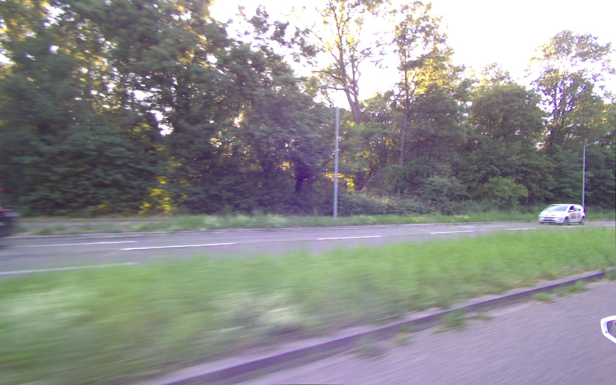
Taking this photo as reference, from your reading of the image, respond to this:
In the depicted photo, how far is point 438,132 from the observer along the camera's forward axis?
3013 cm

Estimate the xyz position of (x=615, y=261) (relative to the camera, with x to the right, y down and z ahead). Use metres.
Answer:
(7.16, 1.51, 7.41)

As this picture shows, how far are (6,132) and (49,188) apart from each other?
3045 mm

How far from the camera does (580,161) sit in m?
39.6

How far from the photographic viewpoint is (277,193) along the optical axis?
64.9 ft

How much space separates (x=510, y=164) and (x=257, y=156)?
29192 mm

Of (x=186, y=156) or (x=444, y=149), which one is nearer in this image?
(x=186, y=156)

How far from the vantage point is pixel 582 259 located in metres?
6.84

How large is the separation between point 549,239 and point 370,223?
1033 centimetres

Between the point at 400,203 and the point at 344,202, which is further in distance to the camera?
the point at 400,203

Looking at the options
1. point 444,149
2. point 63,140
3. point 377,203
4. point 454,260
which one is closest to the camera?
point 454,260

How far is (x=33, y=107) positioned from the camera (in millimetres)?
13204

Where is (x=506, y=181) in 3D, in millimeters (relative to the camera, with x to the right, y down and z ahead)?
(20271, -1353, 32588)

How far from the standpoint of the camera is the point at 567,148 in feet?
136

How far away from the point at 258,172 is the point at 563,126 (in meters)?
45.4

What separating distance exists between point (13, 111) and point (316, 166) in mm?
14578

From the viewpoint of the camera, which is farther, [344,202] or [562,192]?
[562,192]

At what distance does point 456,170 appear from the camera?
3573cm

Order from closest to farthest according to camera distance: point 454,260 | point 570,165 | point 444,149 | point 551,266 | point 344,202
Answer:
point 454,260 < point 551,266 < point 344,202 < point 444,149 < point 570,165

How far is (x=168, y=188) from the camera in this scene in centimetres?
1667

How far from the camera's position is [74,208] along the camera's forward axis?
1515cm

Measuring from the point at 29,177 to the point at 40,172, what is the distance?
43 cm

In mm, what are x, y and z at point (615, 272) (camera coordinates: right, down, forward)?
(6534, 1599, 6760)
